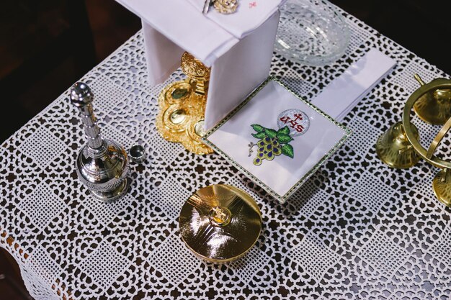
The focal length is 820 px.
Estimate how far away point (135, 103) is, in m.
1.34
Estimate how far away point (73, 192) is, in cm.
125.1
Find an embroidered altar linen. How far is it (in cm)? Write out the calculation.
Position in the image: (277, 138)
Edges: (207, 134), (342, 142)
Size in pixels = sqrt((342 - 207)^2 + (142 - 134)^2) = 135 px
Actual size ≈ 20.5 cm
Depth = focal length * actual size / size in pixels = 820 * 20.5 / 135 = 124.5 cm
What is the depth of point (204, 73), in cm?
122.1
